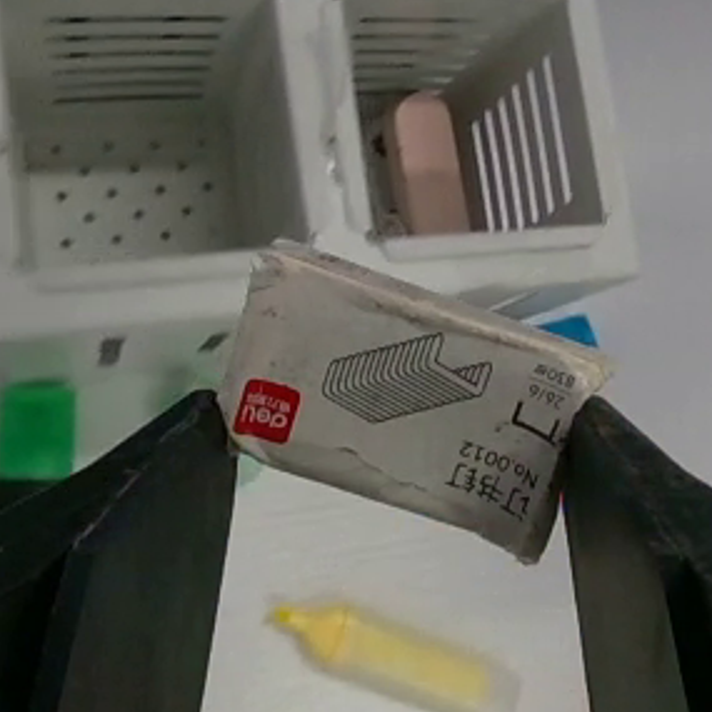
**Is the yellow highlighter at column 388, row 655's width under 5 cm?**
Yes.

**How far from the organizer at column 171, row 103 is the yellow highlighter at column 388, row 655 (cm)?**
21.9 cm or so.

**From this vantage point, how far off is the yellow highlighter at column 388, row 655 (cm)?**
Close to 37.0 cm.

